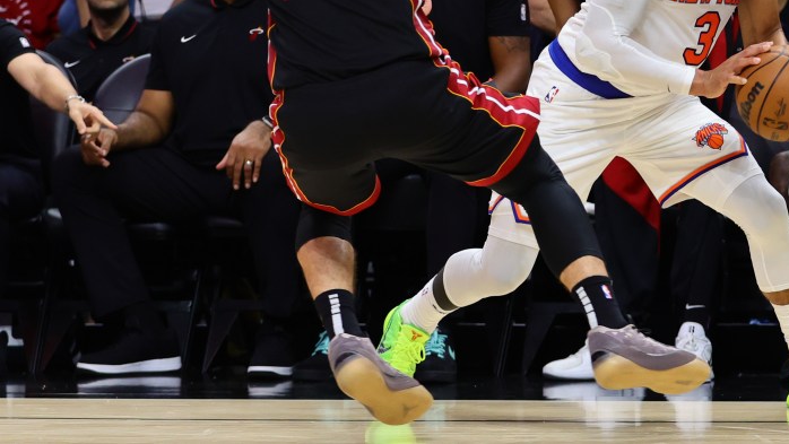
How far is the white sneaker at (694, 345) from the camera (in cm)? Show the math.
Edges: (675, 336), (713, 377)
Actual span parallel to the image plane ≈ 21.1 cm
Span in the image = √((713 − 675)² + (377 − 336)²) = 56 px
Focal length ≈ 3080 px
Depth = focal length × actual span ÷ span in the image = 3080 × 21.1 ÷ 56 = 1160.5 cm
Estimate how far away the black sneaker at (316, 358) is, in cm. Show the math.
Edges: (322, 331), (322, 383)
Actual span parallel to the image plane ≈ 20.5 cm
Span in the image = 383 − 331 = 52 px
Depth = focal length × actual span ÷ span in the image = 3080 × 20.5 ÷ 52 = 1214.2 cm
